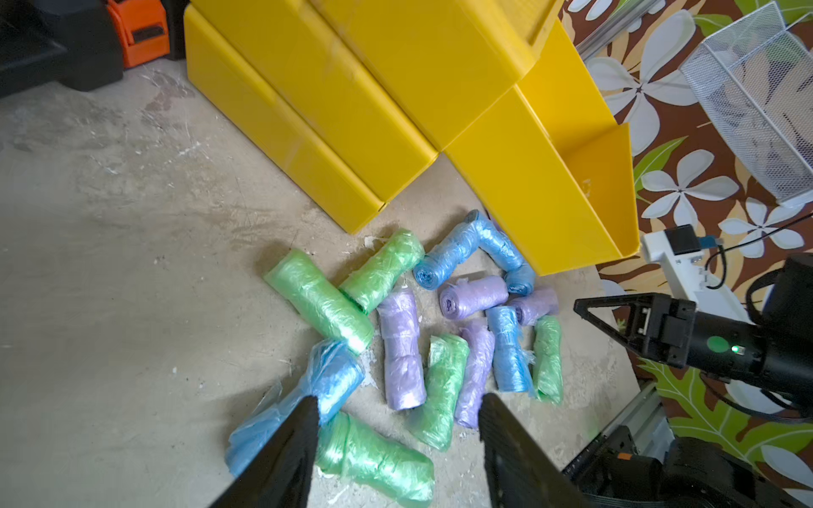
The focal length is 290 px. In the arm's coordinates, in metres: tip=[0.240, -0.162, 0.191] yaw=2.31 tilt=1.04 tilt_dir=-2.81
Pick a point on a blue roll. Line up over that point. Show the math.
Blue roll: pixel (325, 378)
Going straight down, the gripper lands at: (281, 402)
Gap right in the image ≈ 0.024 m
Gap up in the image ≈ 0.016 m
Image right, in the arm's axes = (cos(yaw), sin(yaw)) = (cos(2.31), sin(2.31)) = (-0.674, 0.739)
Image up, in the arm's axes = (-sin(yaw), cos(yaw)) = (-0.739, -0.674)
Move = gap right × image right + gap up × image up = 0.024 × (-0.674, 0.739) + 0.016 × (-0.739, -0.674) = (-0.028, 0.007) m
Target = tip + move = (0.240, -0.162) + (-0.028, 0.007) = (0.212, -0.155) m
Distance to move = √((-0.028)² + 0.007²) = 0.029 m
Lined up already (within 0.02 m)? 0.029 ≥ 0.02, so no
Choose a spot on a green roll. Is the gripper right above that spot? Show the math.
Green roll: pixel (373, 461)
Going straight down, the gripper lands at: (281, 402)
Gap right in the image ≈ 0.071 m
Gap up in the image ≈ -0.041 m
Image right, in the arm's axes = (cos(yaw), sin(yaw)) = (cos(2.31), sin(2.31)) = (-0.674, 0.739)
Image up, in the arm's axes = (-sin(yaw), cos(yaw)) = (-0.739, -0.674)
Move = gap right × image right + gap up × image up = 0.071 × (-0.674, 0.739) + (-0.041) × (-0.739, -0.674) = (-0.018, 0.080) m
Target = tip + move = (0.240, -0.162) + (-0.018, 0.080) = (0.222, -0.082) m
Distance to move = √((-0.018)² + 0.080²) = 0.082 m
Lined up (within 0.02 m)? 0.082 ≥ 0.02, so no
